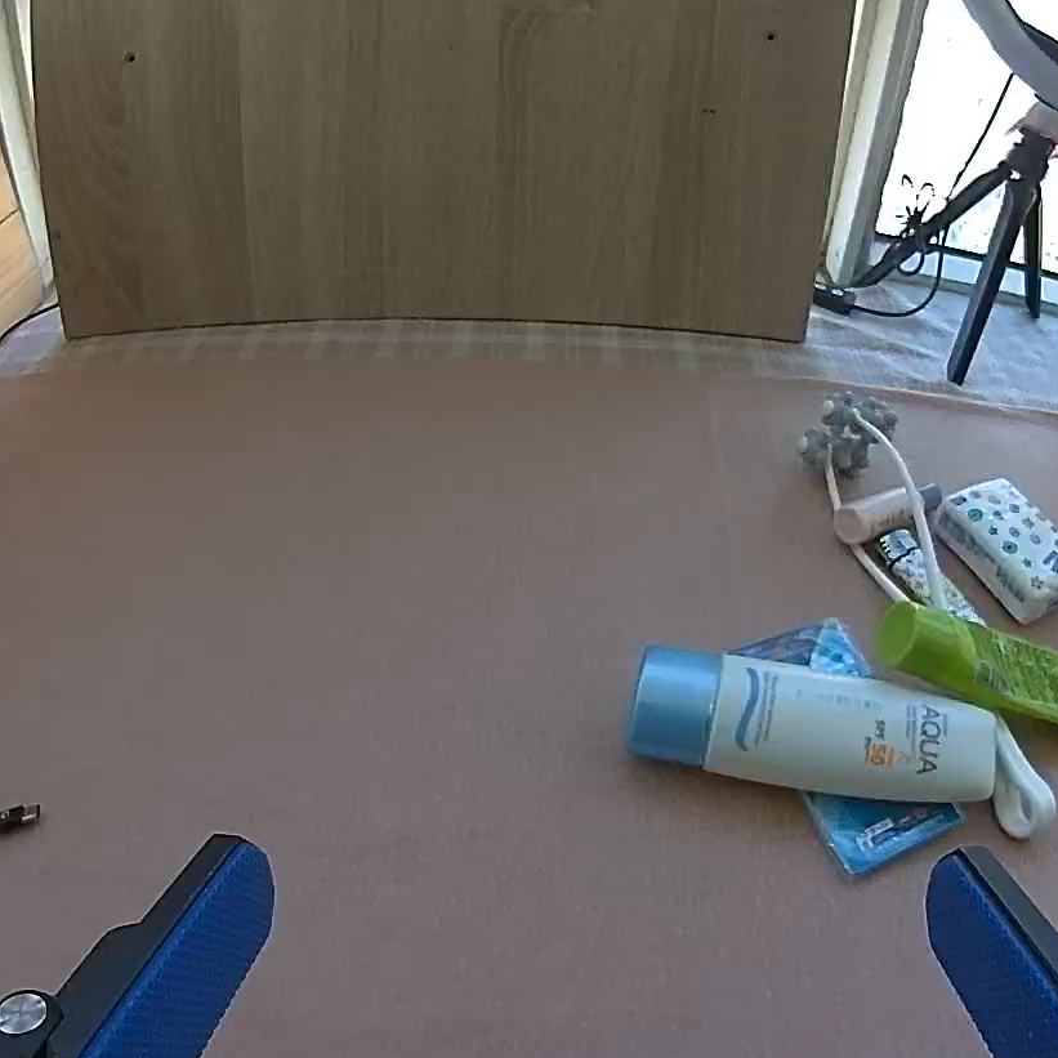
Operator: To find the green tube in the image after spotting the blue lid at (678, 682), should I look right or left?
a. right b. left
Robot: a. right
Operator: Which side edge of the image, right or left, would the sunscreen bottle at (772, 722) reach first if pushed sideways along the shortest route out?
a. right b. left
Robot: a. right
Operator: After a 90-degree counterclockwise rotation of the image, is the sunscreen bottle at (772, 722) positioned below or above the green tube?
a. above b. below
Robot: b. below
